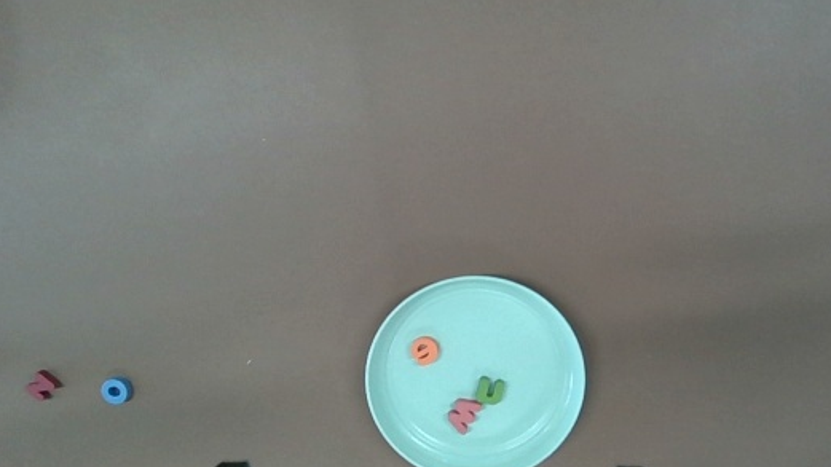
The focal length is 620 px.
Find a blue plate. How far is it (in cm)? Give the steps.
Pixel: (495, 329)
Edges: (366, 379), (584, 379)
Size in the image = 584 - 366 = 218 px
Real size ~ 19.8 cm
Distance = focal length * real size / size in the image = 620 * 19.8 / 218 = 56.3 cm
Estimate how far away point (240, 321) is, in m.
0.57
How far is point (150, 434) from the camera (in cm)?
59.6
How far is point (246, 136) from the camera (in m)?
0.54
